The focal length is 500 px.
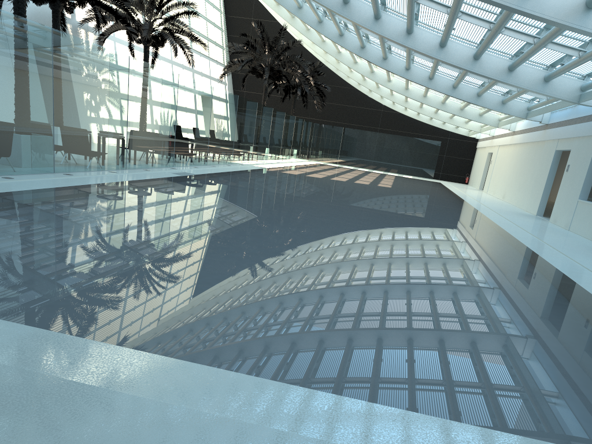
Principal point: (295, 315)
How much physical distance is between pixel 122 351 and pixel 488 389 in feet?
7.87

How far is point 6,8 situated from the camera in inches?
655

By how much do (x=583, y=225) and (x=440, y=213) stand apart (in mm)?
3715

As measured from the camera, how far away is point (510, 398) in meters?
3.31

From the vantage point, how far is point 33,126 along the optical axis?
943 cm

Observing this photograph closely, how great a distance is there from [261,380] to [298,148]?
32143 millimetres

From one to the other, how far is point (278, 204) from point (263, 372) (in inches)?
331

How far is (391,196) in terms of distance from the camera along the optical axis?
17.4 metres

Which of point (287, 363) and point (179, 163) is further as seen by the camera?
point (179, 163)

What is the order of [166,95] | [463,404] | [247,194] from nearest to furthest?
[463,404] → [247,194] → [166,95]

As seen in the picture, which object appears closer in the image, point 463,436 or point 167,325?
point 463,436

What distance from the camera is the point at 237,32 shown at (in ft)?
123

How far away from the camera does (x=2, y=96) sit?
859cm

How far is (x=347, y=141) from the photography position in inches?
1456

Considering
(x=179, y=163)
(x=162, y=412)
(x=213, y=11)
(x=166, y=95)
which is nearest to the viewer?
(x=162, y=412)

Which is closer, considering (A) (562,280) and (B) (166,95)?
(A) (562,280)

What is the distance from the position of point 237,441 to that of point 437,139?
38.6m

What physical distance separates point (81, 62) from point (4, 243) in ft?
23.4

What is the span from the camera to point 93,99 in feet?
36.3

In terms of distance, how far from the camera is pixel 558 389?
356cm

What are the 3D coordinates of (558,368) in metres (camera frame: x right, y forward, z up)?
(2.06, 3.95, -0.41)

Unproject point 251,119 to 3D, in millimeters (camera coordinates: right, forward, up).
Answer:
(-1975, 22222, 8634)

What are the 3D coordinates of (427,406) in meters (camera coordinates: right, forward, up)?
(0.79, 3.03, -0.55)
